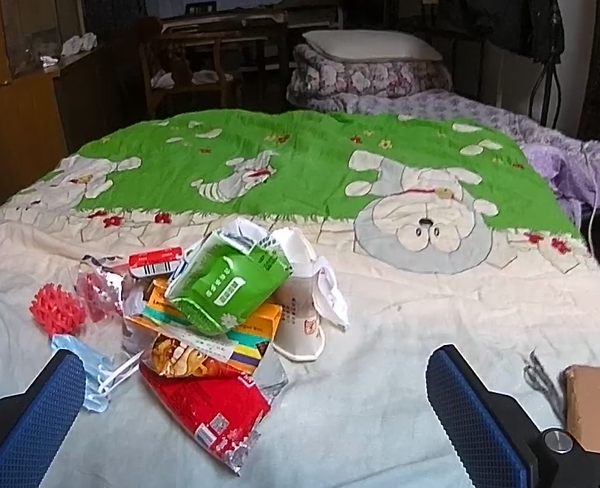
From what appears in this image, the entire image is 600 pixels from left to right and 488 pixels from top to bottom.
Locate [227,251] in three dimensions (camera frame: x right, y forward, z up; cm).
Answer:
(-4.8, 27.5, -0.5)

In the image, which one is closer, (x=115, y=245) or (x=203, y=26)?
(x=115, y=245)

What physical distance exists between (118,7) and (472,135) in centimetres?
380.5

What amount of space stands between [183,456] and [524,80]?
6.986 ft

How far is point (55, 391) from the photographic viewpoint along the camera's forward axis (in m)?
0.085

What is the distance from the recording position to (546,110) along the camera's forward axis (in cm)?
160.3

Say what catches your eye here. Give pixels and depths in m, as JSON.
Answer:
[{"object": "green pack", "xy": [231, 284], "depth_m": 0.275}, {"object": "red snack bag", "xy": [214, 404], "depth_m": 0.248}, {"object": "paper cup", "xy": [301, 320], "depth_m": 0.312}]

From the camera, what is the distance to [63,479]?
0.742 feet

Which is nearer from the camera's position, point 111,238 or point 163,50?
point 111,238

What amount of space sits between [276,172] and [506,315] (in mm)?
376

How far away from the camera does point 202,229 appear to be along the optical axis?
487mm

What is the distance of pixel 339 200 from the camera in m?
0.551

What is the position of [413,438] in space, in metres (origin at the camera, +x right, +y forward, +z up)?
(0.081, 0.263, -0.134)

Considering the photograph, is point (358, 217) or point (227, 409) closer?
point (227, 409)

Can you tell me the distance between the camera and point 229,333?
0.975ft

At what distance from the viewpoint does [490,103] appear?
6.761 feet

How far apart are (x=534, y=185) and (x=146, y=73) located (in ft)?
6.104

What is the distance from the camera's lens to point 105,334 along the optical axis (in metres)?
0.348
